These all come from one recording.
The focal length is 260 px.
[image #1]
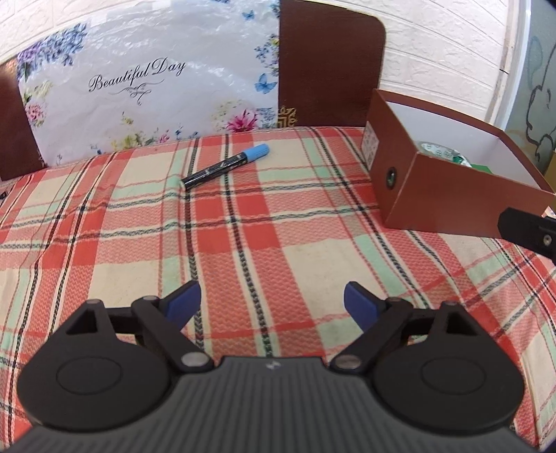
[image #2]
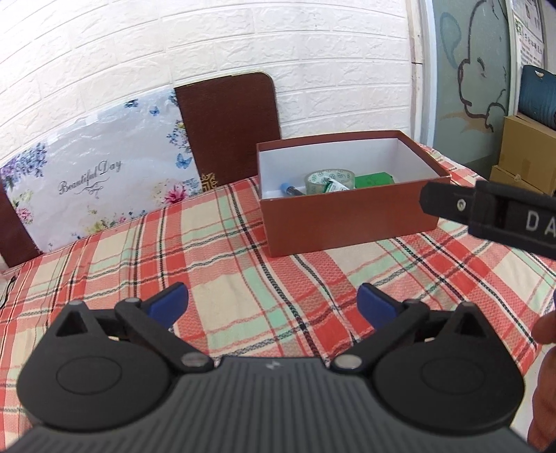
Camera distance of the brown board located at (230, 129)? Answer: It's about 0.529 m away.
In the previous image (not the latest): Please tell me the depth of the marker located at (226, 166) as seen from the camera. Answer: Its depth is about 0.327 m.
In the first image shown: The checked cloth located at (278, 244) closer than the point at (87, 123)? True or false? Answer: True
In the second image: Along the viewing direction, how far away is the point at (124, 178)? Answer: The depth is 0.491 m.
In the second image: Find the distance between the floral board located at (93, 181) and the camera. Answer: About 0.464 m from the camera.
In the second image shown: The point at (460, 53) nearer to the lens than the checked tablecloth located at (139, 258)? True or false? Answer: False
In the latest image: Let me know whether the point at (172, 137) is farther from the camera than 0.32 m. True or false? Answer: True
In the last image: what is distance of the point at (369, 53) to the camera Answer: I'd estimate 0.552 m.
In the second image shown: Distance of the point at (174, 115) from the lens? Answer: It's roughly 0.471 m from the lens.
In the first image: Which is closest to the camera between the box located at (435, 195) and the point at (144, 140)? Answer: The box located at (435, 195) is the nearer one.
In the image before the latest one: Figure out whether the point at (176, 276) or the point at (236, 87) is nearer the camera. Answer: The point at (176, 276), by the look of it.
